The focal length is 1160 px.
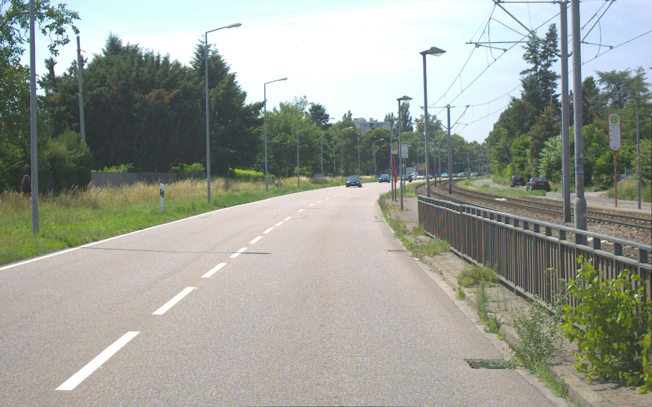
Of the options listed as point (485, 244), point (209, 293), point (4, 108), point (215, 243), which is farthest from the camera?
point (4, 108)

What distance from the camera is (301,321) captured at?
11906 millimetres

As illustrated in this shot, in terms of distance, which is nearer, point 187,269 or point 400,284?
point 400,284

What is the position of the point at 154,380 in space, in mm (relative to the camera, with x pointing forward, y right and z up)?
(8432, -1228, -1306)

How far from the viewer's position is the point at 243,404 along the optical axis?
764cm

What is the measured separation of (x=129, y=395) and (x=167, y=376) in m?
0.76

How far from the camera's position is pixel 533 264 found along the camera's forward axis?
1317 cm

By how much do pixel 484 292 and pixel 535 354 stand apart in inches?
189

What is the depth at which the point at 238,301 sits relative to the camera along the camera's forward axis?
13.7 metres

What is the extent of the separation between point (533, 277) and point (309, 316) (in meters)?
2.72

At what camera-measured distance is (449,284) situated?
1570cm

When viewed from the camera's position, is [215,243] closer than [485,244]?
No

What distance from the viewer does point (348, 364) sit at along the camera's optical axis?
368 inches

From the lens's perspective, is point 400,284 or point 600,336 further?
point 400,284

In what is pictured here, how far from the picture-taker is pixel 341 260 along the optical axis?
1982 cm

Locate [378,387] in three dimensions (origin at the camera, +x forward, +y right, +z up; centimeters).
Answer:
(837, 40, -135)

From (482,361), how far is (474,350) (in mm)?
563

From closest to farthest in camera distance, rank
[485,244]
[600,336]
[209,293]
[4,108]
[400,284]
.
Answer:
[600,336] < [209,293] < [400,284] < [485,244] < [4,108]

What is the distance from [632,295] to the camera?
824cm

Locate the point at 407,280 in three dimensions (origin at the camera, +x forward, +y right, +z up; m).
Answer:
(16.28, 1.17, -1.12)

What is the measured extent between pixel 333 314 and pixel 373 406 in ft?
15.5

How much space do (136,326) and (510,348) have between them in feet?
12.1

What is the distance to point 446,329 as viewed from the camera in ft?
37.3
